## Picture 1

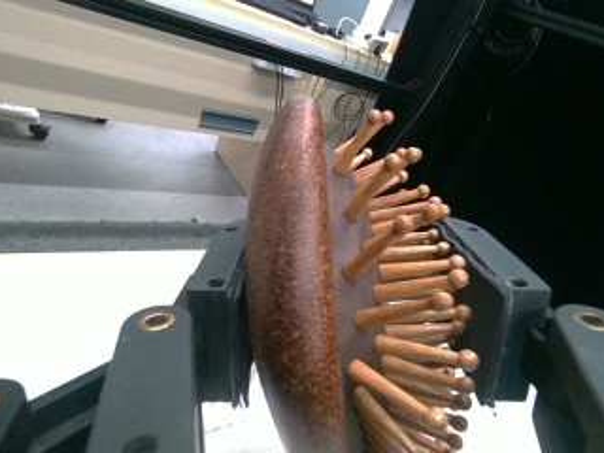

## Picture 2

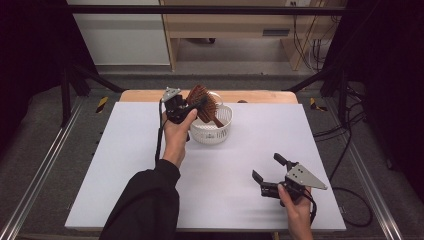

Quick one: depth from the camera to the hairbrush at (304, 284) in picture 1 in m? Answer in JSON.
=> {"answer_m": 0.070}
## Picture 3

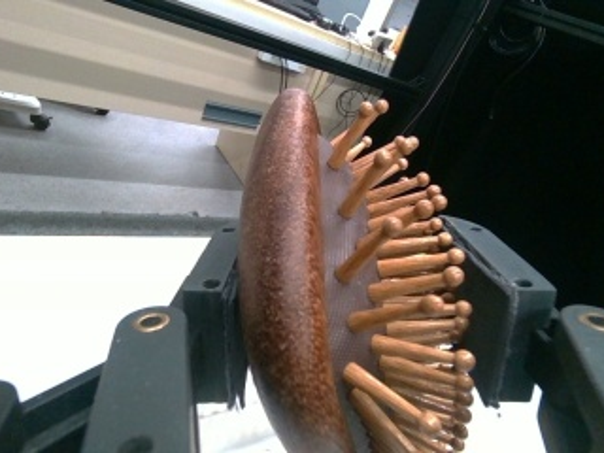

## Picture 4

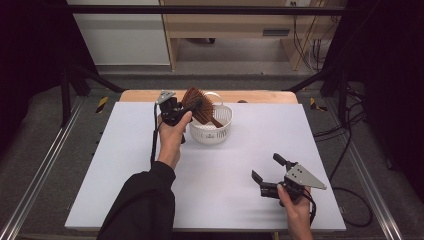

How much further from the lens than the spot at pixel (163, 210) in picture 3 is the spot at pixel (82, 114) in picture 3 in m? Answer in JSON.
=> {"answer_m": 0.322}
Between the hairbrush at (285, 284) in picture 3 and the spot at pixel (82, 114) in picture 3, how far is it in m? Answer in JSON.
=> {"answer_m": 2.016}
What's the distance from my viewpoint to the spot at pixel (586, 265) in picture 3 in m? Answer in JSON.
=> {"answer_m": 1.123}
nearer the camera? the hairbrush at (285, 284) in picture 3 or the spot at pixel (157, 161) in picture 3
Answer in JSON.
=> {"answer": "hairbrush at (285, 284) in picture 3"}
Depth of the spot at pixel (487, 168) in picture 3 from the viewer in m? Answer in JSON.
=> {"answer_m": 1.341}
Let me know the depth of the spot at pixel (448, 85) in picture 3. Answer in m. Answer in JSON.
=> {"answer_m": 1.253}
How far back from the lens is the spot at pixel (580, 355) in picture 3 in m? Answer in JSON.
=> {"answer_m": 0.062}
